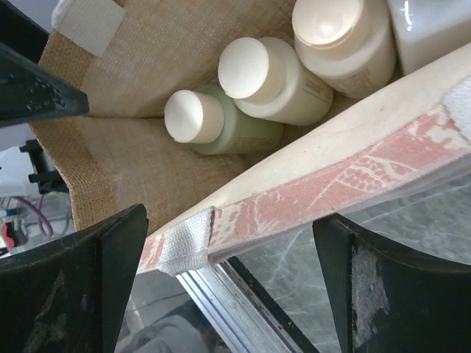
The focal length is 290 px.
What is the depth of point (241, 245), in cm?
14.0
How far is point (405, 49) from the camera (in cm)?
18.1
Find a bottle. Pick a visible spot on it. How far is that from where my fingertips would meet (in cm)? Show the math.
Where the fingertips would meet: pixel (235, 207), depth ≈ 14.9 cm
Bottle: pixel (262, 73), depth ≈ 21.4 cm
Ahead = object depth - fingertip depth = 21.4 - 14.9 = 6.5 cm
Right of the fingertips ≈ 1.9 cm
Down from the fingertips ≈ -9.1 cm
Distance = sqrt(ahead^2 + right^2 + down^2) = sqrt(6.5^2 + 1.9^2 + (-9.1)^2) = 11.3 cm
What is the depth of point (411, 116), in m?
0.115
